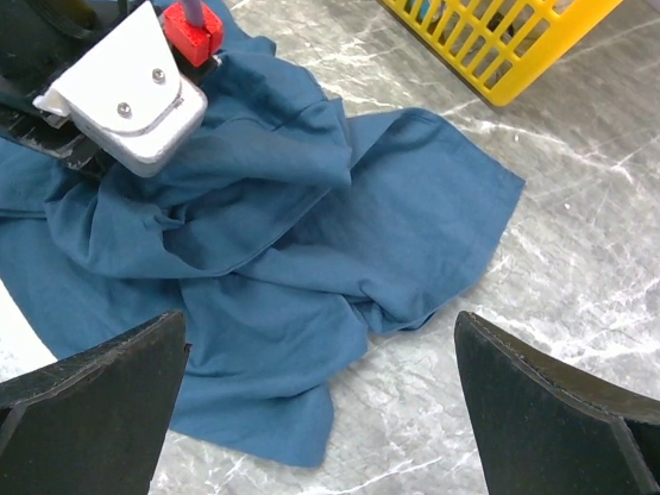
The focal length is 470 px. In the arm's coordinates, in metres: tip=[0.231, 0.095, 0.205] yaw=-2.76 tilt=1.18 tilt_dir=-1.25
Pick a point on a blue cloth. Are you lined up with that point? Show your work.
Blue cloth: at (305, 229)
Where the gripper would land if it went straight down: (288, 369)
Gap right in the image ≈ 0.008 m
Gap up in the image ≈ 0.104 m
Image right, in the arm's axes = (cos(yaw), sin(yaw)) = (cos(-2.76), sin(-2.76)) = (-0.928, -0.372)
Image up, in the arm's axes = (-sin(yaw), cos(yaw)) = (0.372, -0.928)
Move = gap right × image right + gap up × image up = 0.008 × (-0.928, -0.372) + 0.104 × (0.372, -0.928) = (0.031, -0.099) m
Target = tip + move = (0.231, 0.095) + (0.031, -0.099) = (0.262, -0.004) m
Length of the move = √(0.031² + (-0.099)²) = 0.104 m
Lined up (within 0.02 m)? 0.104 ≥ 0.02, so no
